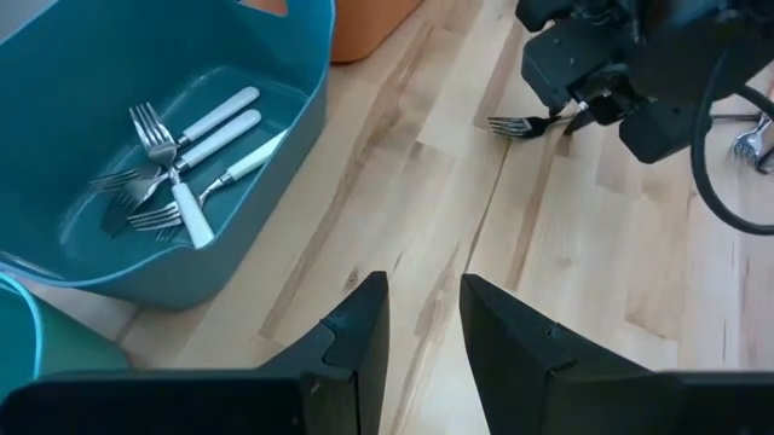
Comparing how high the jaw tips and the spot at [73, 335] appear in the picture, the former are higher.
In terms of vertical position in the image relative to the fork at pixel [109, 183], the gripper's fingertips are further down.
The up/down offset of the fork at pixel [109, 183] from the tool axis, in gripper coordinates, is 1.1 in down.
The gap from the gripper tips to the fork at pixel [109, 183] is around 13.5 in.
